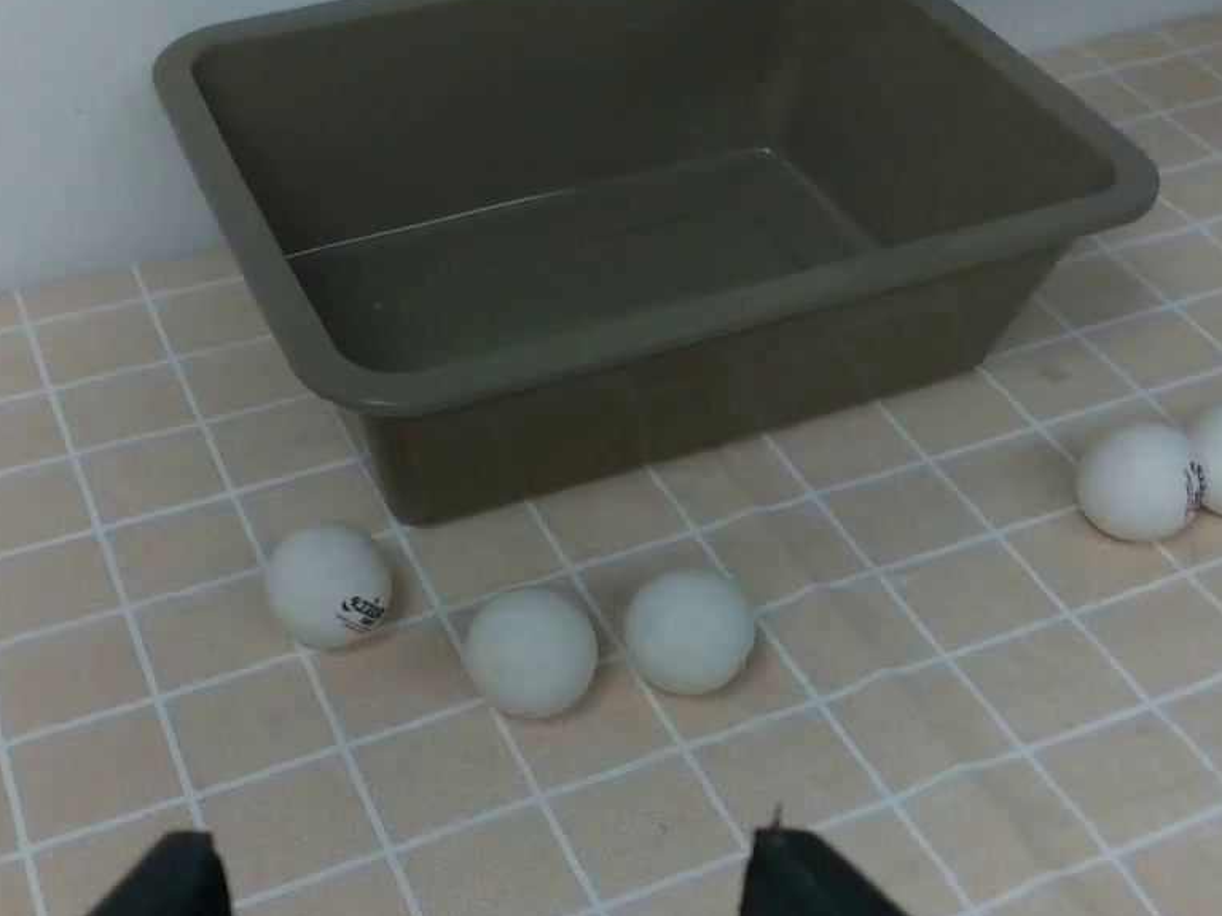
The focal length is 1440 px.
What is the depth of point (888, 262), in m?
0.456
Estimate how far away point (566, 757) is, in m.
0.439
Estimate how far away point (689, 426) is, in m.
0.504
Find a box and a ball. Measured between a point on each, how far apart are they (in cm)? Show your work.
Box: at (634, 217), depth: about 62.3 cm
Ball: at (529, 647), depth: about 42.5 cm
Gap in the image plane: about 18.5 cm
Depth gap = 62.3 - 42.5 = 19.8 cm
Total distance = sqrt(gap in the image plane^2 + depth gap^2) = sqrt(18.5^2 + 19.8^2) = 27.1 cm
